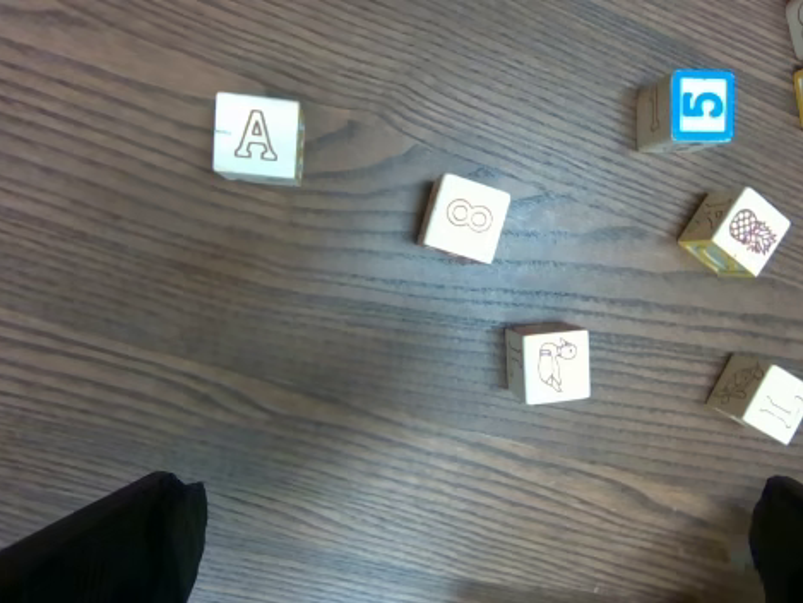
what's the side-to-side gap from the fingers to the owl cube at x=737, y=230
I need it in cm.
right 12.6 centimetres
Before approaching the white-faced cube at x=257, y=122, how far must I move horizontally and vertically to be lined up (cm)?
left 7.6 centimetres, then up 4.4 centimetres
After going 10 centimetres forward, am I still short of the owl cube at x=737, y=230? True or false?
true
